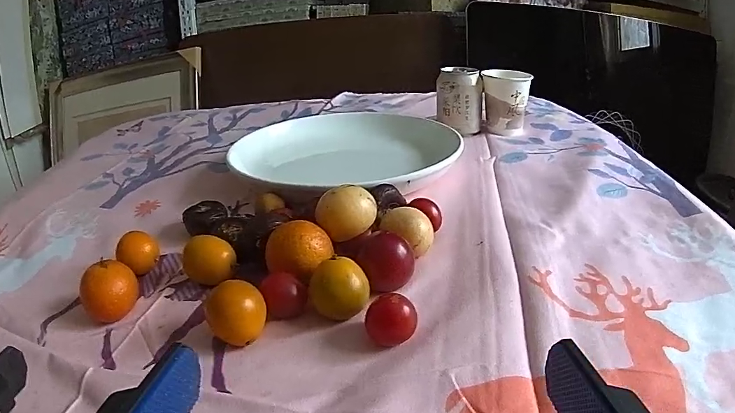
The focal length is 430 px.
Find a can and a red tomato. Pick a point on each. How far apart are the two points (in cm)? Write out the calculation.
Can: at (459, 83), depth ≈ 54.4 cm
Red tomato: at (284, 295), depth ≈ 25.7 cm
Gap in the image plane ≈ 28.5 cm
Depth gap = 54.4 - 25.7 = 28.7 cm
Straight-line distance = sqrt(gap in the image plane^2 + depth gap^2) = sqrt(28.5^2 + 28.7^2) = 40.4 cm
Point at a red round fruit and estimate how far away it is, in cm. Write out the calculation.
Pixel: (389, 320)
Edge pixels: (366, 331), (414, 308)
Apparent size = sqrt((414 - 366)^2 + (331 - 308)^2) = 53 px
True size ≈ 3.0 cm
Distance = focal length * true size / apparent size = 430 * 3.0 / 53 = 24.3 cm
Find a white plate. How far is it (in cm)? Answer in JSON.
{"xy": [327, 149], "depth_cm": 52.9}
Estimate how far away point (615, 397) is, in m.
0.077
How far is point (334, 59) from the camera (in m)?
1.275
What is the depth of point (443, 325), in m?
0.250
